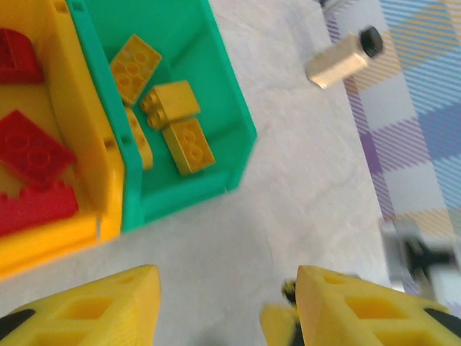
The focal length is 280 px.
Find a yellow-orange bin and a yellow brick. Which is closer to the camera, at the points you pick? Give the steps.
Yellow-orange bin: pixel (63, 104), depth ≈ 19.4 cm
Yellow brick: pixel (184, 137), depth ≈ 26.8 cm
Depths: 19.4 < 26.8
Closer: yellow-orange bin
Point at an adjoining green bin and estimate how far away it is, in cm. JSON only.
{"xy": [180, 28], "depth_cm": 27.1}
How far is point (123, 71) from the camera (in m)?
0.248
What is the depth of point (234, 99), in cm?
24.7
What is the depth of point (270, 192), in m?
0.353
